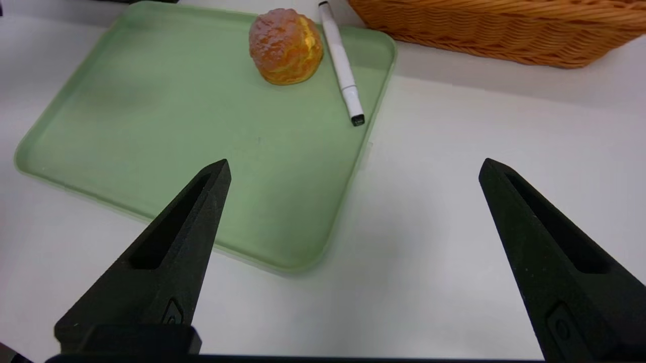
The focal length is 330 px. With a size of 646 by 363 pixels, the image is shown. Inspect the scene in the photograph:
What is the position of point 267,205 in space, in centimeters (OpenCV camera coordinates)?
(-5.3, 2.0, 30.1)

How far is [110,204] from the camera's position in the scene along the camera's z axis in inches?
12.79

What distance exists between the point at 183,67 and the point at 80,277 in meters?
0.251

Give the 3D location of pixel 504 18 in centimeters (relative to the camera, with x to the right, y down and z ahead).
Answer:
(14.5, -13.4, 26.3)

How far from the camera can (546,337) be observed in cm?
7.9

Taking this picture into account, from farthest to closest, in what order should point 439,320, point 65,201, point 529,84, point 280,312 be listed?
1. point 65,201
2. point 529,84
3. point 280,312
4. point 439,320

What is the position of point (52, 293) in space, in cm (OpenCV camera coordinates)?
(-25.5, 10.2, 30.3)

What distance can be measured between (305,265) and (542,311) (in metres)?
0.208

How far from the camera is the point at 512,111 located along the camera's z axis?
30.1 centimetres

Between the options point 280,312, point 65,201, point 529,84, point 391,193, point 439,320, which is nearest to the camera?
point 439,320

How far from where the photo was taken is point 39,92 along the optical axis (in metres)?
0.419

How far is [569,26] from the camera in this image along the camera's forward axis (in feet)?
0.817

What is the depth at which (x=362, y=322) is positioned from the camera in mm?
251

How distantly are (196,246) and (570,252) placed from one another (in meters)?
0.097

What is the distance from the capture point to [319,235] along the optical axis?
28.2 centimetres

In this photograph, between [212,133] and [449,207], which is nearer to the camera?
[449,207]

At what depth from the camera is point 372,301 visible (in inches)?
10.07

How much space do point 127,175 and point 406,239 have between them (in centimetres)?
28.9

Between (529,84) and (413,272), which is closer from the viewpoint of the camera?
(413,272)

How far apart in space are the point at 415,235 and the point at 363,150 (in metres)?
0.090

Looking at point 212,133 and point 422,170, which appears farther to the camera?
point 212,133

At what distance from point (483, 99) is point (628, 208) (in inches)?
5.65

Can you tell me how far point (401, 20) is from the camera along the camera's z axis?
1.045 ft
